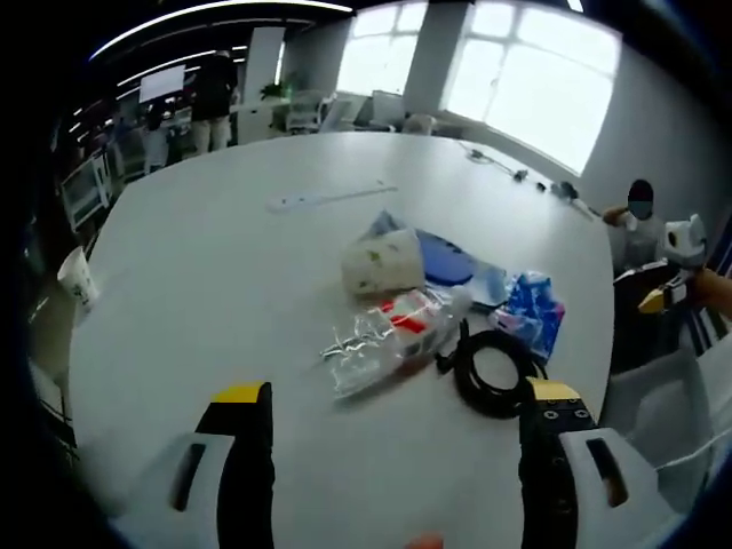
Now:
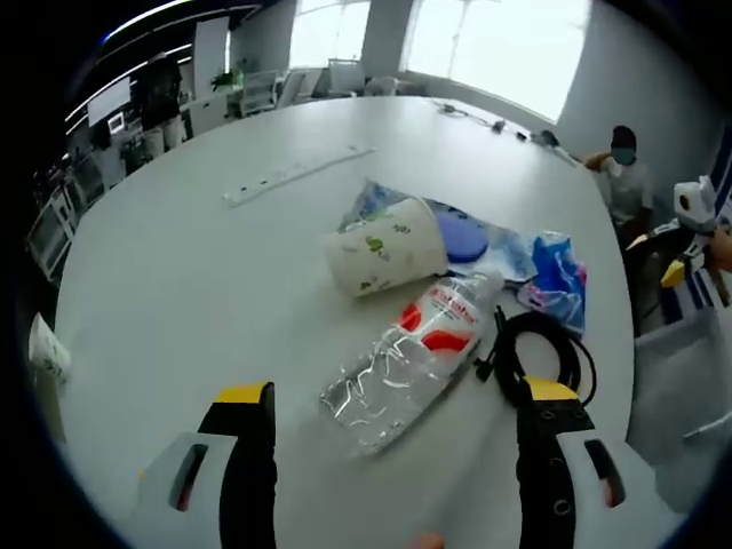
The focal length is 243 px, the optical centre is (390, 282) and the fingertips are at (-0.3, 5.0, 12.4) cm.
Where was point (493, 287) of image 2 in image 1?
[461, 304]
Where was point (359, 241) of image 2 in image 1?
[363, 252]
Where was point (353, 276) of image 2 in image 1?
[354, 276]
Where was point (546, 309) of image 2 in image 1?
[511, 331]
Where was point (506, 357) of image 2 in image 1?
[464, 362]
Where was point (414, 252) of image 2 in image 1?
[400, 266]
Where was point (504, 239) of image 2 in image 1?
[489, 273]
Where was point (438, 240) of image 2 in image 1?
[419, 261]
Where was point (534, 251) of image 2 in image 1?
[516, 286]
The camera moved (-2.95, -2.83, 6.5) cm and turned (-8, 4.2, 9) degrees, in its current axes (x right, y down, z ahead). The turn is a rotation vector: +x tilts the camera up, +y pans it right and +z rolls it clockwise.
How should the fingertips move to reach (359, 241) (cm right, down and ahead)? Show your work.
In image 1: (363, 252)
Lens distortion: small
Corrected for the turn = (363, 252) rotated by (8, -4.2, -9) degrees = (337, 223)
Shift in x = 337 - 359 = -22 px
Pixels from centre = 337 - 390 = -53 px
Depth = (focal length * move right - pixels from centre * move ahead) / shift = (243 * (-2.95) - (-53) * 6.5) / (-22) = (-716.85 - (-344.5)) / (-22) = -372.35 / (-22) = 16.9 cm
Right of the camera = (x - centre x) * depth / focal length = (359 - 390) * 16.9 / 243 = -2.2 cm
Down from the camera = (y - centre y) * depth / focal length = (241 - 282) * 16.9 / 243 = -2.9 cm
Offset = (right, down, depth) - fingertips = (-2.2, -2.9, 16.9) - (-0.3, 5.0, 12.4) = (-1.9, -7.9, 4.5) cm
If I closed now, would that point be between the fingertips? no
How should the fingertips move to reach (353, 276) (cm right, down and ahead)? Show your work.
In image 1: (354, 276)
Lens distortion: small
Corrected for the turn = (354, 276) rotated by (8, -4.2, -9) degrees = (332, 249)
Shift in y = 249 - 276 = -27 px
Pixels from centre = 249 - 282 = -33 px
Depth = (focal length * move down - pixels from centre * move ahead) / shift = (243 * (-2.83) - (-33) * 6.5) / (-27) = (-687.69 - (-214.5)) / (-27) = -473.19 / (-27) = 17.5 cm
Right of the camera = (x - centre x) * depth / focal length = (353 - 390) * 17.5 / 243 = -2.7 cm
Down from the camera = (y - centre y) * depth / focal length = (276 - 282) * 17.5 / 243 = -0.4 cm
Offset = (right, down, depth) - fingertips = (-2.7, -0.4, 17.5) - (-0.3, 5.0, 12.4) = (-2.4, -5.4, 5.1) cm
If I closed now, would that point be between the fingertips? no
